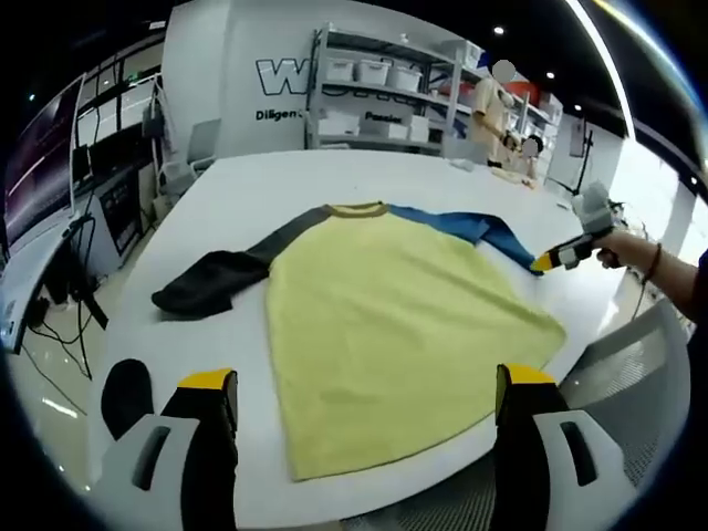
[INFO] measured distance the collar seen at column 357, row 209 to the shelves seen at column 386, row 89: 2.040 m
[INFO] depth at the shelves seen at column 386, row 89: 1.752 m
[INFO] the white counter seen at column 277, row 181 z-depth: 0.591 m
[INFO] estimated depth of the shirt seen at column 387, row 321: 0.248 m
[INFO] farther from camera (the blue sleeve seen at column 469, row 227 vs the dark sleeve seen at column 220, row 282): the blue sleeve
